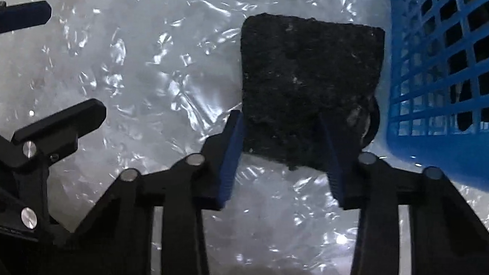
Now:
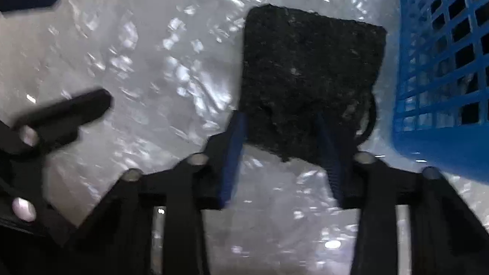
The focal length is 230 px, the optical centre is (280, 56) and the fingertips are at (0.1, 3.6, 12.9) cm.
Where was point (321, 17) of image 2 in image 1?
[319, 22]
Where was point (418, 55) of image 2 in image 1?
[411, 57]
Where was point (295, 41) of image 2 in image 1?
[294, 49]
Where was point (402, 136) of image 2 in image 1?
[398, 140]
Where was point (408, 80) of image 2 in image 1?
[402, 83]
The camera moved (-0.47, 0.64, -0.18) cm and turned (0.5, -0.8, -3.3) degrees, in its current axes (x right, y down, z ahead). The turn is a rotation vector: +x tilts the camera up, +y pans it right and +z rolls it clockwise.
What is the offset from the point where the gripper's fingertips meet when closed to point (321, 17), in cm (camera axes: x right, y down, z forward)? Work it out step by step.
In image 1: (319, 22)
Lens distortion: small
Without the rotation = (319, 22) rotated by (-0.5, 0.8, 3.3) degrees = (324, 26)
Shift in y = 26 - 17 = 9 px, too small to triangulate
Estimated depth ≈ 13.4 cm
Right of the camera ≈ 2.5 cm
Down from the camera ≈ -2.4 cm
Offset = (right, down, depth) - fingertips = (2.5, -2.4, 13.4) - (0.1, 3.6, 12.9) = (2.4, -6.0, 0.5) cm
Would the fingertips close on that exact spot? no
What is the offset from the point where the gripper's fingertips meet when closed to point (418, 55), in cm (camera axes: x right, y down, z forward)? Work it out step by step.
In image 1: (411, 57)
Lens distortion: large, but it has little effect on this depth
Without the rotation = (411, 57) rotated by (-0.5, 0.8, 3.3) degrees = (415, 67)
Shift in y = 67 - 55 = 12 px
Pixels from centre = 67 - 56 = 11 px
Depth = (focal length * move down - pixels from centre * move ahead) / shift = (230 * 0.64 - 11 * (-0.18)) / 12 = (147.2 - (-1.98)) / 12 = 149.18 / 12 = 12.4 cm
Right of the camera ≈ 8.6 cm
Down from the camera ≈ -0.1 cm
Offset = (right, down, depth) - fingertips = (8.6, -0.1, 12.4) - (0.1, 3.6, 12.9) = (8.5, -3.7, -0.5) cm
Would the fingertips close on that exact spot? no
